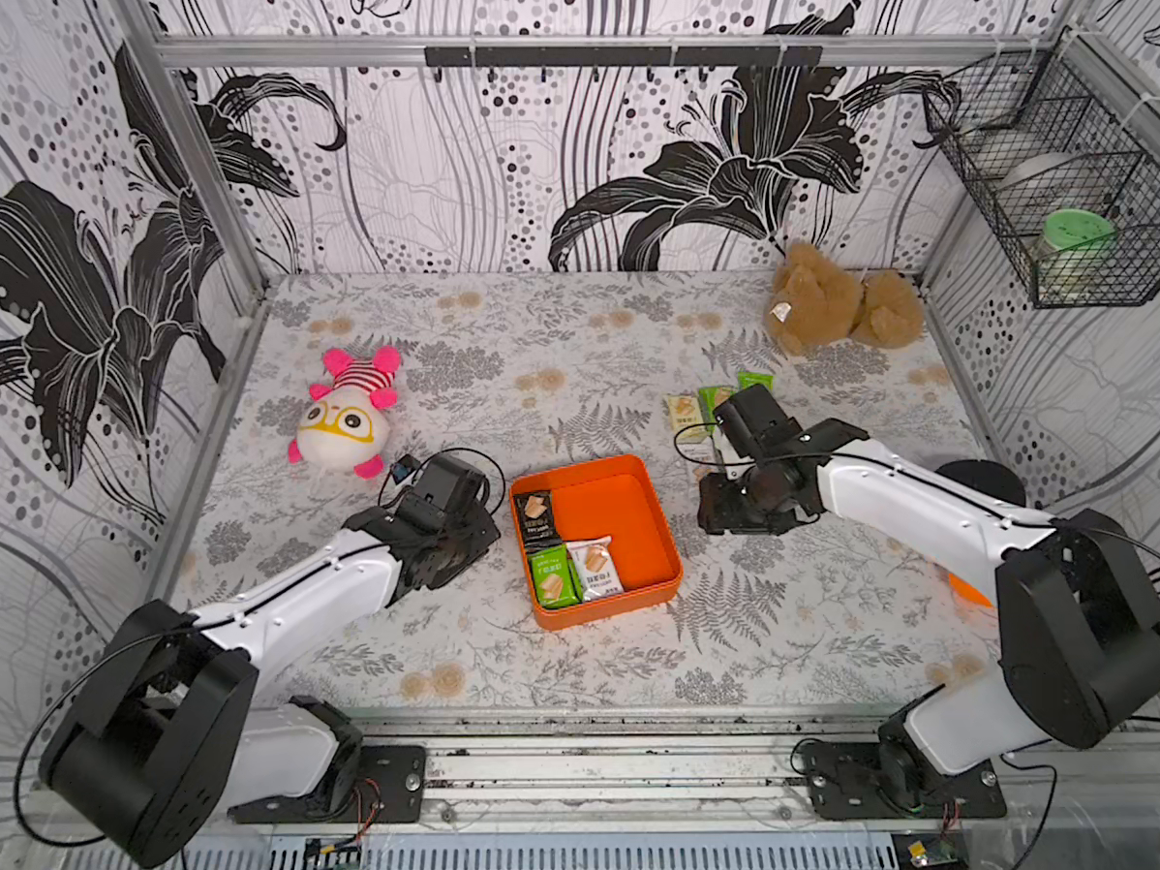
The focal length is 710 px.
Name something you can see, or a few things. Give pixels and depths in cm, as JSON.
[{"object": "orange storage box", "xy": [600, 540], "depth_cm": 90.3}, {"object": "pink white plush toy", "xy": [344, 423], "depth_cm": 96.0}, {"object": "white cable duct", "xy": [221, 858], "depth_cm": 71.8}, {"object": "green cookie packet", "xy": [558, 583], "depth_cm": 86.1}, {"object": "green lid cup", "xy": [1070, 233], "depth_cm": 80.3}, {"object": "brown teddy bear", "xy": [814, 302], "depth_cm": 107.0}]
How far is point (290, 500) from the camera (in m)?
0.977
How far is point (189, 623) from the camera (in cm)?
45.9
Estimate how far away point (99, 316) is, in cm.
85.4
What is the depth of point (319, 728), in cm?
65.2
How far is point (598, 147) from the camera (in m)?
1.087
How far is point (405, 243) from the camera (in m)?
1.216
